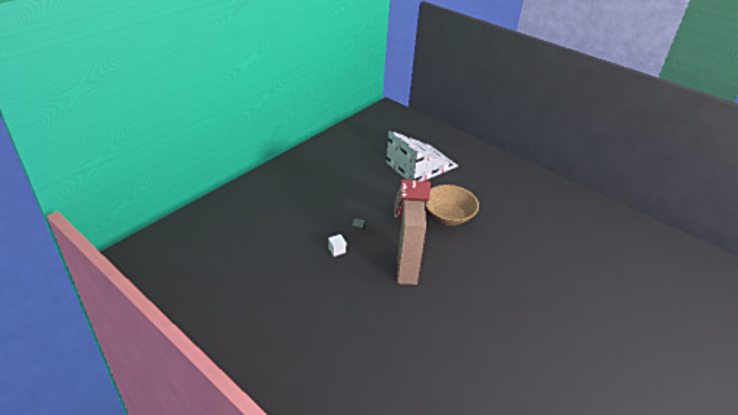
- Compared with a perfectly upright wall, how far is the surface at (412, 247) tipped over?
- 0 deg.
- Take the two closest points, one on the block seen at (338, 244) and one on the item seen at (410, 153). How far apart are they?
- 29 centimetres.
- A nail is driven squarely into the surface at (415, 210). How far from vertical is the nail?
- 0 deg.
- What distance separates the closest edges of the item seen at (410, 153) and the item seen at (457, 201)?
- 8 centimetres.
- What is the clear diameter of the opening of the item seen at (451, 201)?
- 12 centimetres.
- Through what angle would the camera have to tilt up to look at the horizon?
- 41 deg.
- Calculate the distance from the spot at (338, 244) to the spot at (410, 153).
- 33 centimetres.
